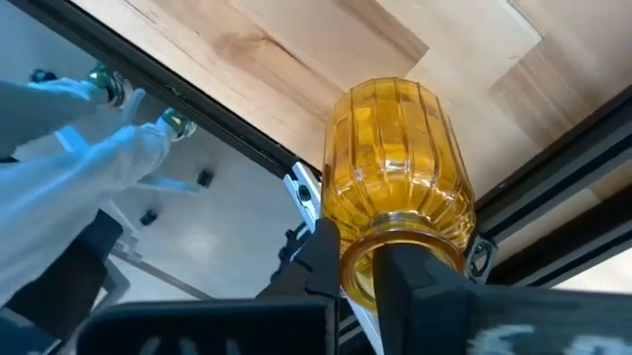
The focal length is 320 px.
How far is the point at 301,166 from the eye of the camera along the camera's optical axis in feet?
0.662

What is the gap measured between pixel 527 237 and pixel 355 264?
16.9cm

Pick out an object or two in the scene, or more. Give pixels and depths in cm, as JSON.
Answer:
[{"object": "yellow vase", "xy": [400, 198], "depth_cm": 10.0}]

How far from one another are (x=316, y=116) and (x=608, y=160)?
0.151 metres

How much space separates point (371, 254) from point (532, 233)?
0.552ft

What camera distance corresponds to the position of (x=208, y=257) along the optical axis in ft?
4.509

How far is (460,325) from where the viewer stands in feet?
0.152

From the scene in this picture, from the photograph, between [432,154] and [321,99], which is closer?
[432,154]

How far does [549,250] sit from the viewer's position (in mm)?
203

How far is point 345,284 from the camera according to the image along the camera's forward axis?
0.320ft

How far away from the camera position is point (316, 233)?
9.1 centimetres

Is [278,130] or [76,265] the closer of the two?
[278,130]

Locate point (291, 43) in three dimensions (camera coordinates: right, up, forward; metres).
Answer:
(-0.016, 0.070, 0.167)

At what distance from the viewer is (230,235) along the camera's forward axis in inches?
50.72

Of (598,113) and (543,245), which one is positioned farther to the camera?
(543,245)

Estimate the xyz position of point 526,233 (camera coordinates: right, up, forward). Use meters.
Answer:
(0.133, -0.036, 0.207)

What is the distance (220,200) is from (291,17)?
1110 millimetres

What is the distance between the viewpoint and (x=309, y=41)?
0.165 metres
